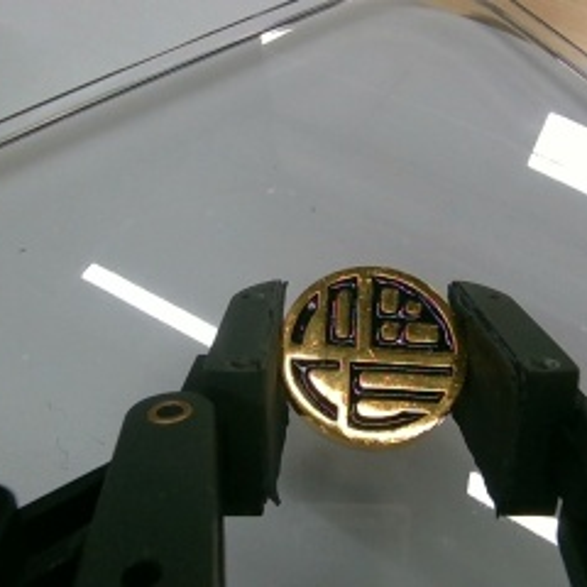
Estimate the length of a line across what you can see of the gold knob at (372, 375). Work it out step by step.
Actual size ≈ 3.0 cm
Endpoints: (372, 267), (372, 446)
Size in the image = 446 - 267 = 179 px
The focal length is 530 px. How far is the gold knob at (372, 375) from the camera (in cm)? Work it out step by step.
Depth = focal length * actual size / size in the image = 530 * 3.0 / 179 = 8.9 cm
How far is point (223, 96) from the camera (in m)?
0.18
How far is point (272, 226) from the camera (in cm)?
15.3
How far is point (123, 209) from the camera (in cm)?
15.7
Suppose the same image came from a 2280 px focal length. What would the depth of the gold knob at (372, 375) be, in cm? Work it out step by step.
Depth = focal length * actual size / size in the image = 2280 * 3.0 / 179 = 38.2 cm
